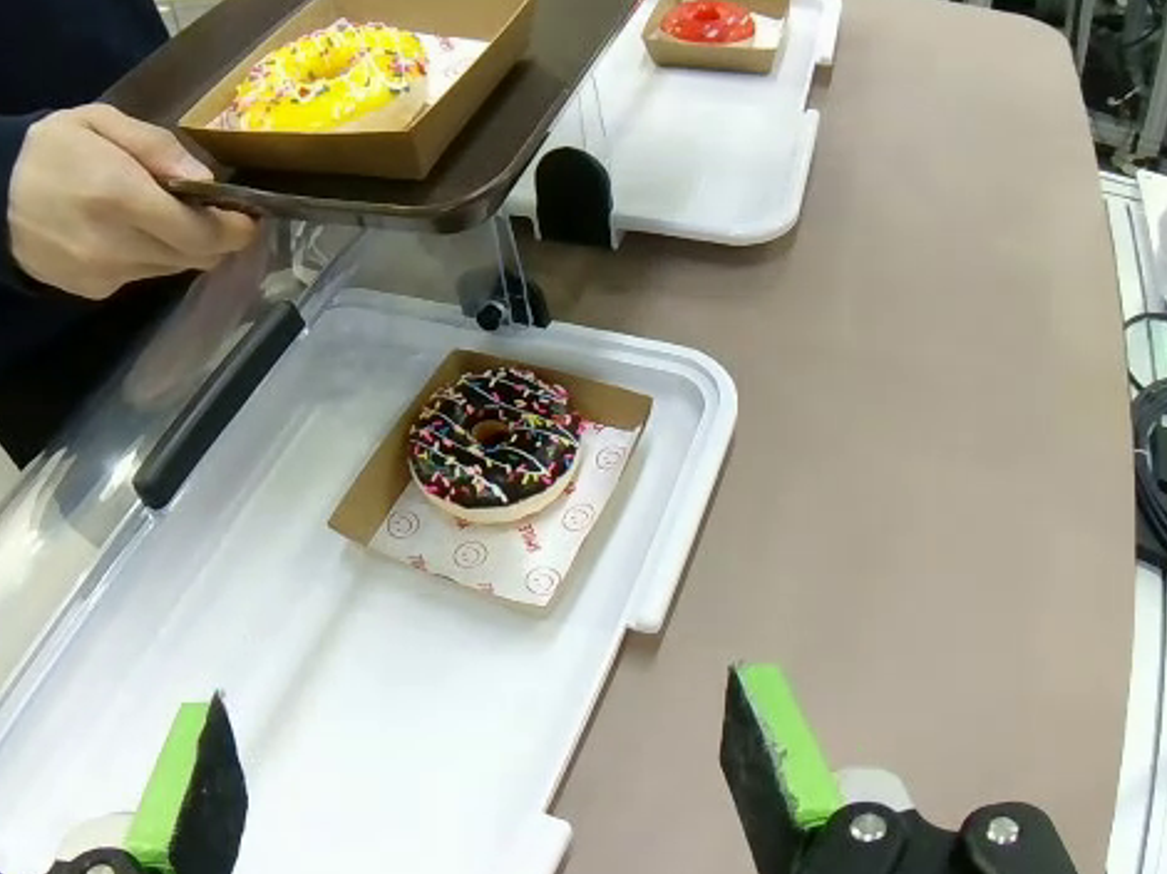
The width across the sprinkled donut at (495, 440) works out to 9 centimetres.
